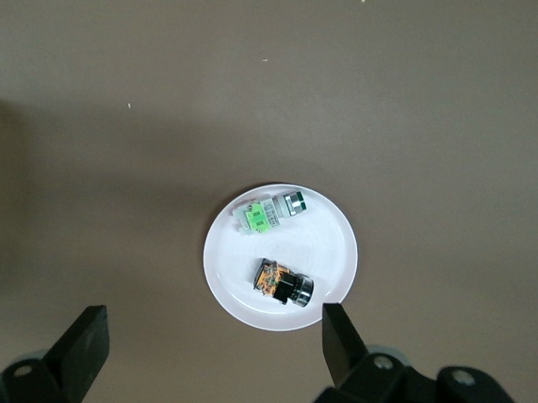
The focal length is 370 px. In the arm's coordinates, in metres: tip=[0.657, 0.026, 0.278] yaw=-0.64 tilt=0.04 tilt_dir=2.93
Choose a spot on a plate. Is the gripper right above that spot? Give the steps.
Plate: pixel (313, 242)
Where the gripper would land: (234, 200)
Offset right in the picture ≈ 0.094 m
Offset up in the picture ≈ -0.055 m
Picture right, in the arm's axes = (cos(yaw), sin(yaw)) = (cos(-0.64), sin(-0.64)) = (0.802, -0.597)
Picture up, in the arm's axes = (-sin(yaw), cos(yaw)) = (0.597, 0.802)
Move = offset right · picture right + offset up · picture up = 0.094 · (0.802, -0.597) + (-0.055) · (0.597, 0.802) = (0.043, -0.100) m
Goal = tip + move = (0.657, 0.026) + (0.043, -0.100) = (0.700, -0.074) m
Length of the move = √(0.043² + (-0.100)²) = 0.109 m
Lined up (within 0.02 m)? 0.109 ≥ 0.02, so no
